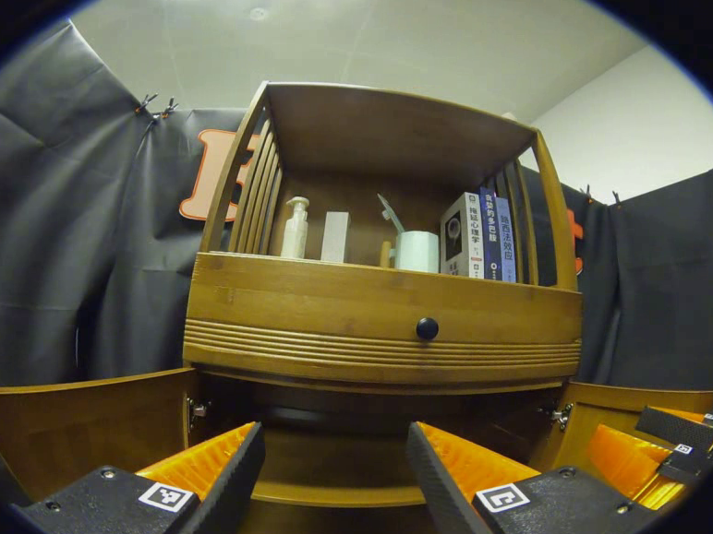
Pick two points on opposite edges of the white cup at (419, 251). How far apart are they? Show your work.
Physical span ≈ 8.8 cm
Opposite edges: (390, 251), (438, 251)
Apparent span = 438 - 390 = 48 px
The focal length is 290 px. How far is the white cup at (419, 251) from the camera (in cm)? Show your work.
Depth = focal length × physical span / apparent span = 290 × 8.8 / 48 = 53.2 cm
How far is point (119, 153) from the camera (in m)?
0.556
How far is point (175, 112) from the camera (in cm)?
69.9
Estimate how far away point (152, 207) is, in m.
0.689
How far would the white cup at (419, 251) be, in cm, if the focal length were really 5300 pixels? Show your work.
Depth = focal length × physical span / apparent span = 5300 × 8.8 / 48 = 971.7 cm
